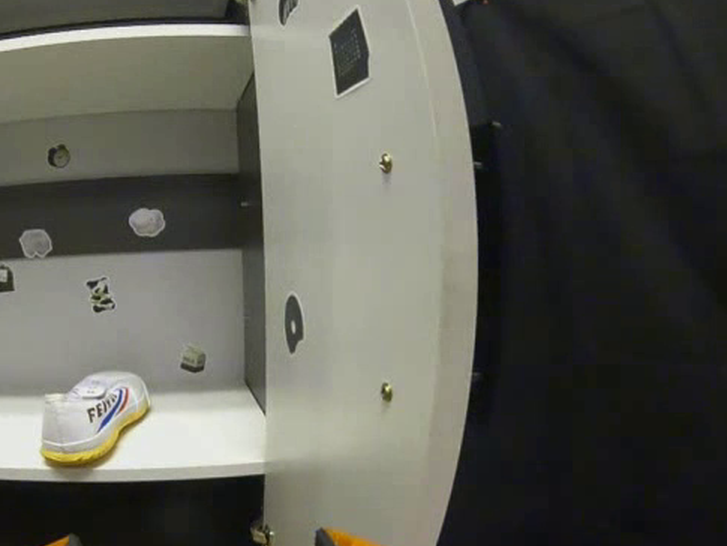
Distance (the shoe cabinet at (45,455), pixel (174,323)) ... 13 inches
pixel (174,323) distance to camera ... 25 inches
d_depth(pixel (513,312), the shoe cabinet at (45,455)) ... 28 inches
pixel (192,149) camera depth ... 25 inches
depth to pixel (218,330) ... 26 inches
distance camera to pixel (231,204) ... 26 inches
